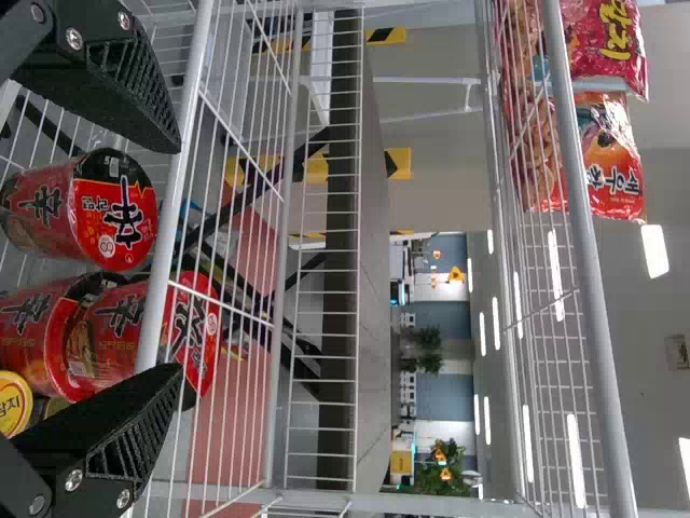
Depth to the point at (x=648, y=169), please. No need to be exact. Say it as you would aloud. five feet
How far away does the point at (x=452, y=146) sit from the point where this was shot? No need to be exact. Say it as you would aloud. five feet
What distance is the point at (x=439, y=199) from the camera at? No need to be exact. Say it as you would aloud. six feet
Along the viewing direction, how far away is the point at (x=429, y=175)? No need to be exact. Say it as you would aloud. six feet
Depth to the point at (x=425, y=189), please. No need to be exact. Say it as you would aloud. six feet
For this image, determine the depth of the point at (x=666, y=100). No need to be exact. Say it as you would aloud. five feet
